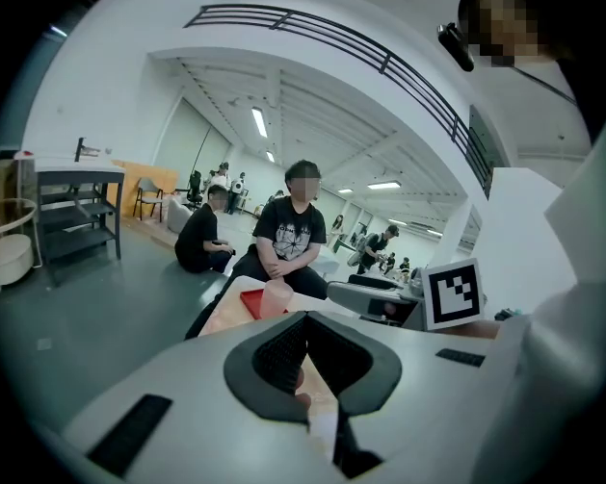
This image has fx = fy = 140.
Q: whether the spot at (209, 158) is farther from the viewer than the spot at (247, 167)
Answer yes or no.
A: No.
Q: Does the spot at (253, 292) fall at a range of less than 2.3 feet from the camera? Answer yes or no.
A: Yes.
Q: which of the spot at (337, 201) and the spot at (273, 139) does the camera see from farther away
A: The spot at (337, 201).
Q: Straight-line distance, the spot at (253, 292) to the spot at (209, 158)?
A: 16.9 feet.
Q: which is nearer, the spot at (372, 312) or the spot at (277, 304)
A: The spot at (372, 312).
